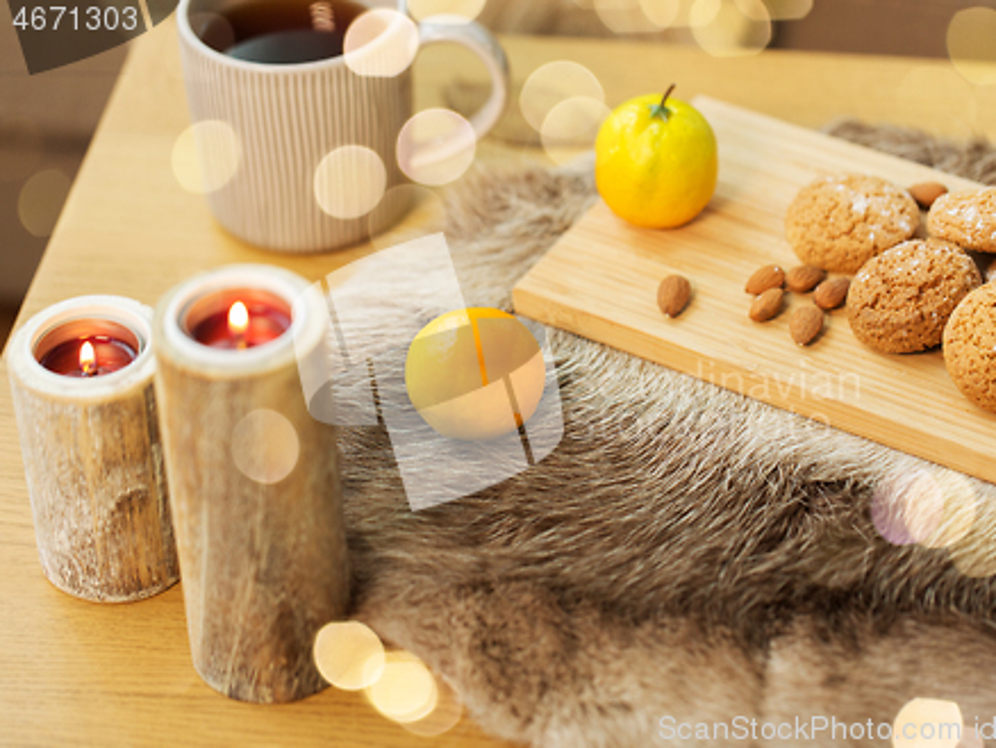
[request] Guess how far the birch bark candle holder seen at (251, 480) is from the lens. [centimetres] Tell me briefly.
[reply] Estimated at 50.6 centimetres.
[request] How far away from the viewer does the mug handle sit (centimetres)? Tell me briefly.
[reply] 70.3 centimetres or so.
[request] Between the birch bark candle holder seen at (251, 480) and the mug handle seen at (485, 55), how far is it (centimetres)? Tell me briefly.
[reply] 27.5 centimetres or so.
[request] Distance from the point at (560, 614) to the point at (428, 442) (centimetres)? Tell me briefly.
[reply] Just about 9.9 centimetres.
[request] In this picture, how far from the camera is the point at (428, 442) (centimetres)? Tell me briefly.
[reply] 62.2 centimetres.
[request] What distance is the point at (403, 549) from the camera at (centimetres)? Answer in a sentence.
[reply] The point at (403, 549) sits about 58.4 centimetres away.
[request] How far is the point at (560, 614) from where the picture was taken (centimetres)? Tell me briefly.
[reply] Close to 56.5 centimetres.
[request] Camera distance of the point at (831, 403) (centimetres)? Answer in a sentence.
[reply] It's roughly 63.0 centimetres from the lens.
